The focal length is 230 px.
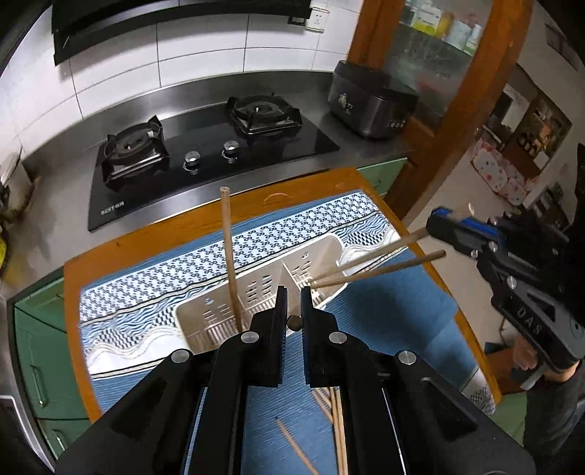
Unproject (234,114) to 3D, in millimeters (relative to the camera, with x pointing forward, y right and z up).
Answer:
(646, -199, 403)

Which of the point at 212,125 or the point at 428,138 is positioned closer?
the point at 212,125

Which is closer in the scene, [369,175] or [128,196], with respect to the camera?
[128,196]

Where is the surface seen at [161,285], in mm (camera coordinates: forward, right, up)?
(324, -222, -82)

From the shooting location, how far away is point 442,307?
36.3 centimetres

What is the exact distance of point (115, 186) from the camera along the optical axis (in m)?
0.447

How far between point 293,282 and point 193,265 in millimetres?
198

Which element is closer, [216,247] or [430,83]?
[216,247]

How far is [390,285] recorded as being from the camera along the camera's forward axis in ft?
1.283

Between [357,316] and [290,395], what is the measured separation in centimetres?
17.0

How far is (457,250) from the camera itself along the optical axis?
113 mm

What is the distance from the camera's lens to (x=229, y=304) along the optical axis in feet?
0.799

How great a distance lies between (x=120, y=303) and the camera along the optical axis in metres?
0.285

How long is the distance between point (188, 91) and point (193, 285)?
28.12 inches

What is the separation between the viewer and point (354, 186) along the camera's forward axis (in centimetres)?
54.0

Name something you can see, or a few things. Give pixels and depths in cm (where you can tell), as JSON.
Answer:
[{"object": "dark chopstick", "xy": [294, 323]}, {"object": "wooden table", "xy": [165, 230], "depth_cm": 39.2}, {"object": "pale chopstick", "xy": [380, 251]}, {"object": "blue mat", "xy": [383, 311], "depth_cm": 36.2}, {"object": "white slotted utensil caddy", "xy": [256, 292], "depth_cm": 26.0}, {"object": "dark cooker", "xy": [369, 102], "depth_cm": 61.4}]

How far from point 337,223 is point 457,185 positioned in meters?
2.670

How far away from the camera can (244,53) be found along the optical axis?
63.1 centimetres
